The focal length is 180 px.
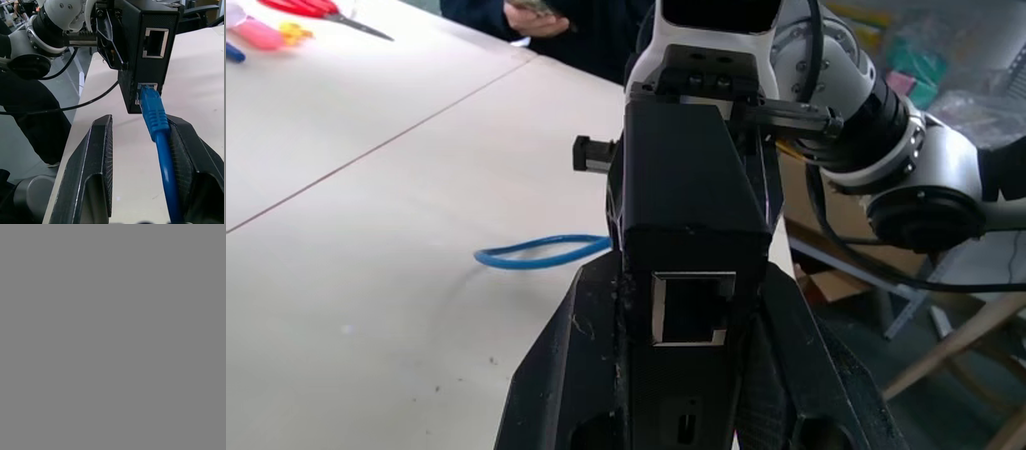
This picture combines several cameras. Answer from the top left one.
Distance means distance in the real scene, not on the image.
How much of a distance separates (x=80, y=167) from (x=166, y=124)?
4.1cm

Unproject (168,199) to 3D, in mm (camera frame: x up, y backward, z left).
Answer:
(-32, -66, -21)

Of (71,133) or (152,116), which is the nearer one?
(152,116)

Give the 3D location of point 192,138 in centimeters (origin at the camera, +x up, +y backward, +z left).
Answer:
(-1.0, -6.9, -3.1)

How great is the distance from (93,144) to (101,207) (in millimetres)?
22

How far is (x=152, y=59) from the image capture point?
103 millimetres

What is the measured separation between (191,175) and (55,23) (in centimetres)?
24.9

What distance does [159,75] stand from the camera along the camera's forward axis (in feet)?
0.36

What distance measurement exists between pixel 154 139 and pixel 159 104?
0.02m

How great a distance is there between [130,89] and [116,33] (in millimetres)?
37

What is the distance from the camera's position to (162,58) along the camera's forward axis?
0.339 feet

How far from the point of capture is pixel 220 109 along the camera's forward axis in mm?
294

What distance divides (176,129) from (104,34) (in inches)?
3.28

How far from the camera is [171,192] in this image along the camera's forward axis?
6.6 centimetres

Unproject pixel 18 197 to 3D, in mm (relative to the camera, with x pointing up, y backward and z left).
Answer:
(-181, -391, 197)

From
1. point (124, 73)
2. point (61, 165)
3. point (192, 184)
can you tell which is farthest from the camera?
point (61, 165)

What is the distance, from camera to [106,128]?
78 millimetres

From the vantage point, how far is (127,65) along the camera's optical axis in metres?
0.12

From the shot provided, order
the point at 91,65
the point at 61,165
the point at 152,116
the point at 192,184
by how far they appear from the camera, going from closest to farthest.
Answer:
the point at 192,184
the point at 152,116
the point at 61,165
the point at 91,65

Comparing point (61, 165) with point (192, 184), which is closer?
point (192, 184)

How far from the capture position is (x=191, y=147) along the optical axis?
0.211 ft

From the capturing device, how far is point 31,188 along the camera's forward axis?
1.302ft
